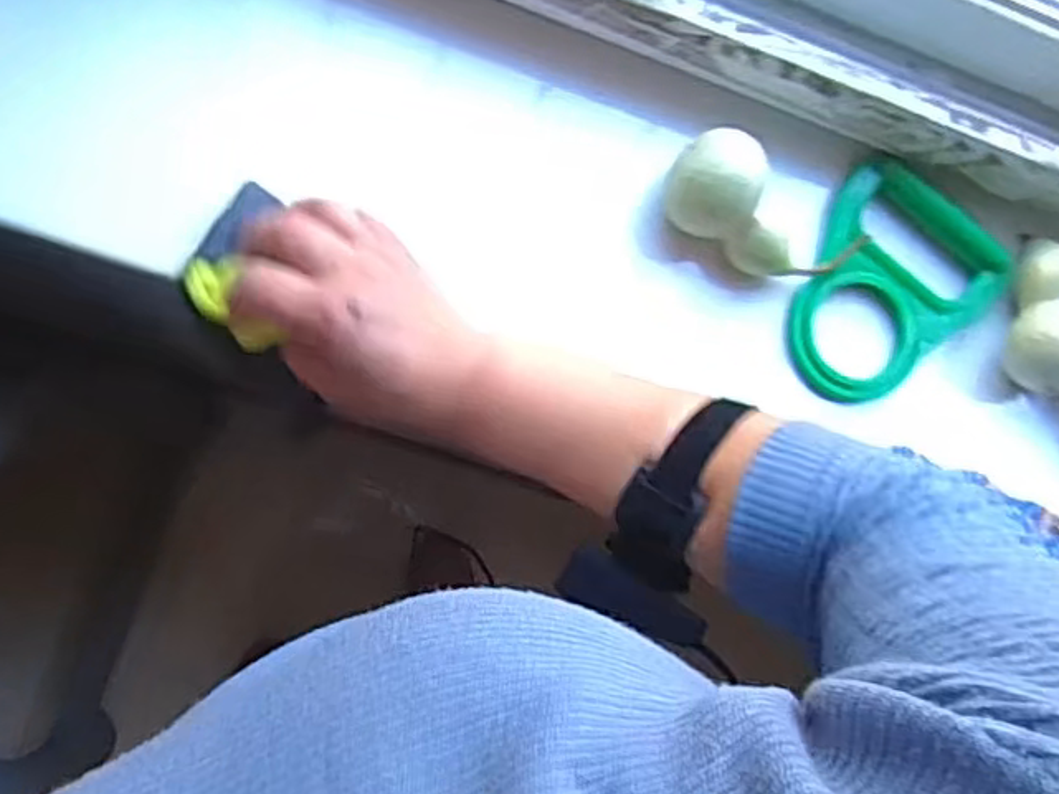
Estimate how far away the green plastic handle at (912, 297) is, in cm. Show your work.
Opposite edges: (952, 201), (804, 386)
True size ≈ 14.8 cm
Size in the image = √((952 - 804)² + (386 - 201)²) = 237 px
Focal length ≈ 950 px
Depth = focal length · true size / size in the image = 950 · 14.8 / 237 = 59.3 cm
